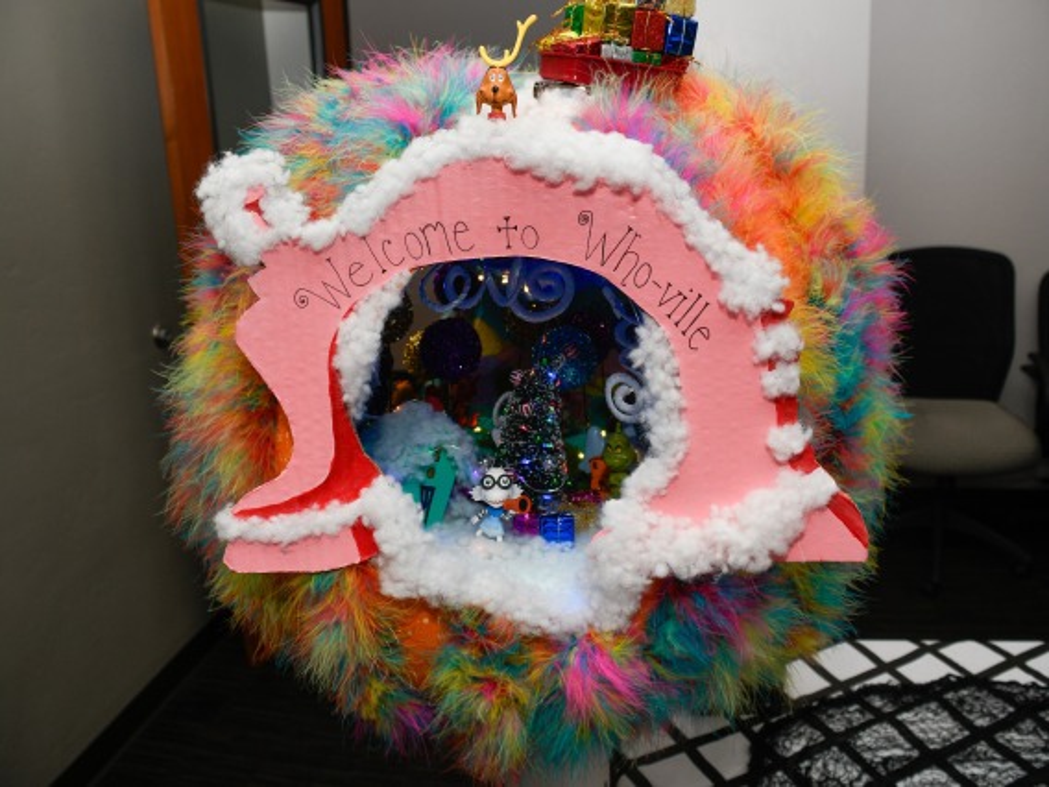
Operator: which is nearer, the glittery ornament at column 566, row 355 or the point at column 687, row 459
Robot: point at column 687, row 459
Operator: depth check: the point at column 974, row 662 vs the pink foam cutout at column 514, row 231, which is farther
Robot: point at column 974, row 662
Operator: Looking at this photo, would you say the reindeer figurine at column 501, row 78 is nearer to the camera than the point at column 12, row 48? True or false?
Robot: True
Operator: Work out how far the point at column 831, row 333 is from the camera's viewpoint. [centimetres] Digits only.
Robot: 90.4
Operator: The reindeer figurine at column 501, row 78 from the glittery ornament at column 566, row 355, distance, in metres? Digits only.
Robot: 0.262
